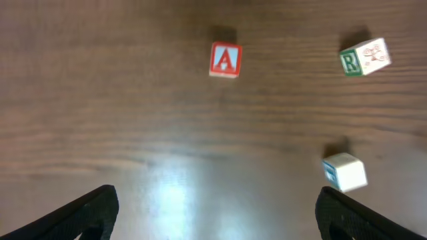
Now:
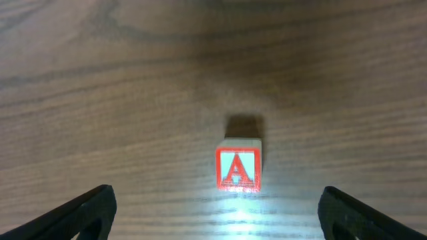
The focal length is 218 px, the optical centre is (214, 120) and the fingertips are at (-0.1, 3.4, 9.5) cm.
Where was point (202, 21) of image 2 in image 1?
out of view
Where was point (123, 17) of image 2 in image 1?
out of view
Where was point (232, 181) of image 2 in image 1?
[221, 67]
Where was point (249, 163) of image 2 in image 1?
[234, 55]
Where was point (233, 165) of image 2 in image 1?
[223, 56]
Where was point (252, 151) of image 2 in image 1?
[237, 48]
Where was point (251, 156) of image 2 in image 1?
[236, 51]
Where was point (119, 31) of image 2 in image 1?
out of view
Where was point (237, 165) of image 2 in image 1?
[226, 56]
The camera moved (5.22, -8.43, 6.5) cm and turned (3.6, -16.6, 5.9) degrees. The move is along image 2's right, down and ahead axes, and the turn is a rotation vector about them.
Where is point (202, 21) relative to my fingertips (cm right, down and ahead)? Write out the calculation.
Match in image 1: out of view, so can't triangulate
Depth ≈ 17.2 cm
Right of the camera = (x − centre x) × depth ÷ focal length = (202 − 214) × 17.2 ÷ 218 = -0.9 cm
Down from the camera = (y − centre y) × depth ÷ focal length = (21 − 120) × 17.2 ÷ 218 = -7.8 cm
From the fingertips = (right, down, depth) − fingertips = (-0.9, -7.8, 17.2) − (-0.1, 3.4, 9.5) = (-0.8, -11.2, 7.7) cm
Between the fingers? no
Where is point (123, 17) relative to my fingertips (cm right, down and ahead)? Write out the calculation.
Match in image 1: out of view, so can't triangulate
Depth ≈ 18.7 cm
Right of the camera ≈ -7.9 cm
Down from the camera ≈ -9.0 cm
From the fingertips = (right, down, depth) − fingertips = (-7.9, -9.0, 18.7) − (-0.1, 3.4, 9.5) = (-7.8, -12.4, 9.2) cm
Between the fingers? no
